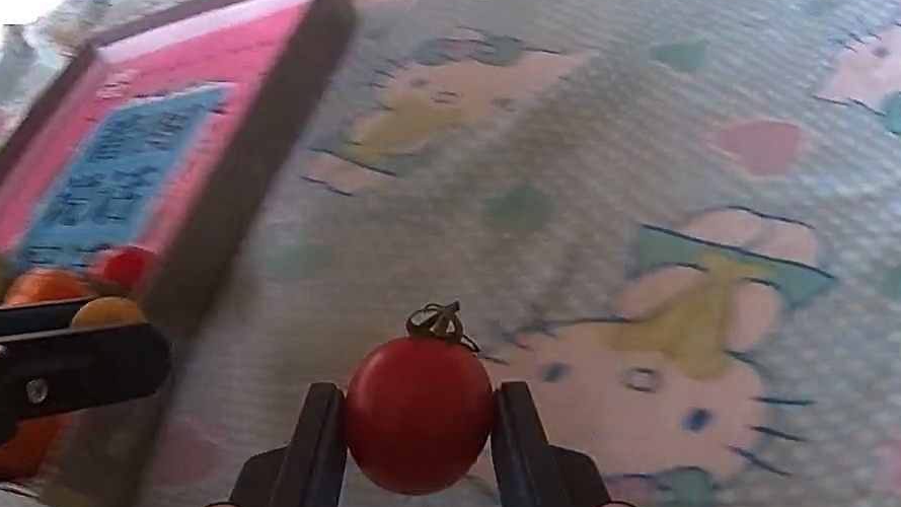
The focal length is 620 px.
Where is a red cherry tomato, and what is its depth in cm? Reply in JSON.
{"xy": [418, 412], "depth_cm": 10.8}
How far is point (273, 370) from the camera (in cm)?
20.1
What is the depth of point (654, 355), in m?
0.162
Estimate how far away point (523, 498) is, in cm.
8.6
